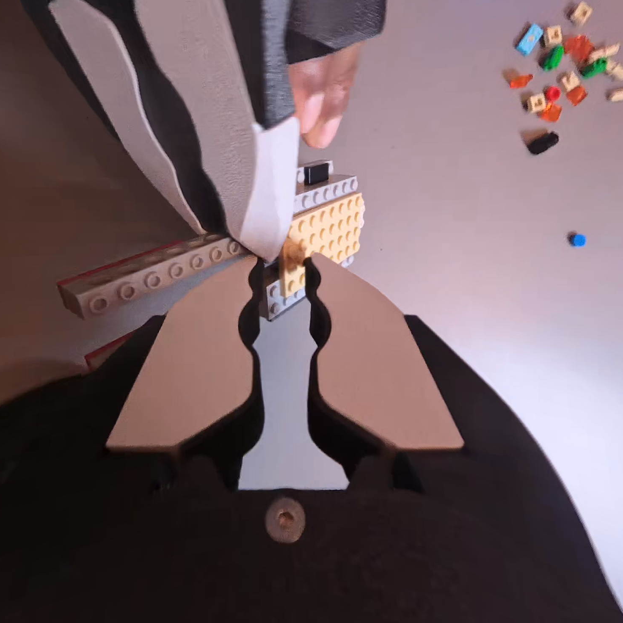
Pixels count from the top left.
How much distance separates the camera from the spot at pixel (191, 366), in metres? About 0.079 metres.
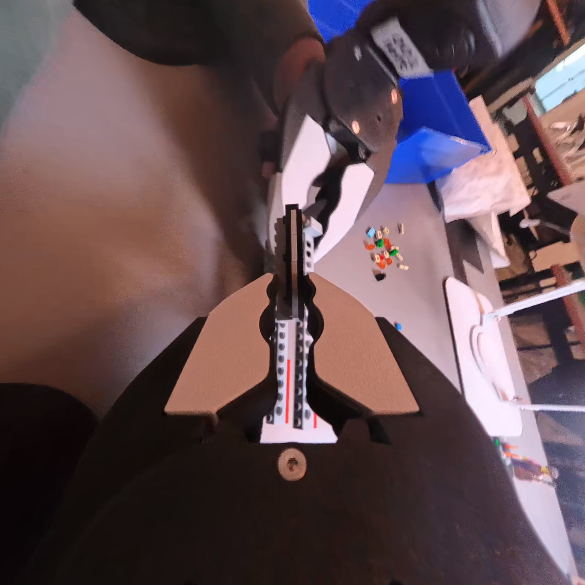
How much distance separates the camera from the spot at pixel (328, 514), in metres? About 0.043 metres.
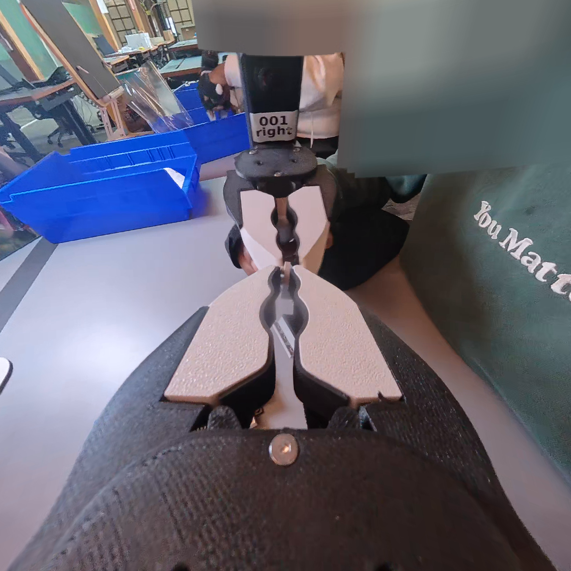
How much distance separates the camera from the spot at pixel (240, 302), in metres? About 0.098 metres.
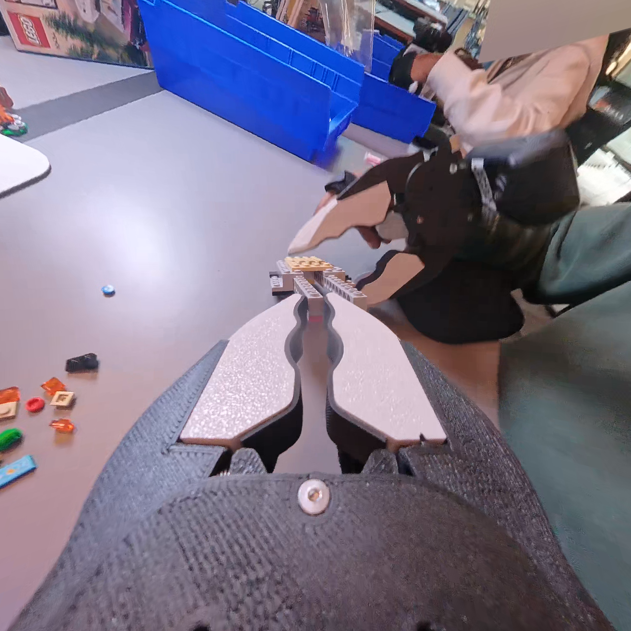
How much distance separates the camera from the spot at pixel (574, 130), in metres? About 1.120 metres.
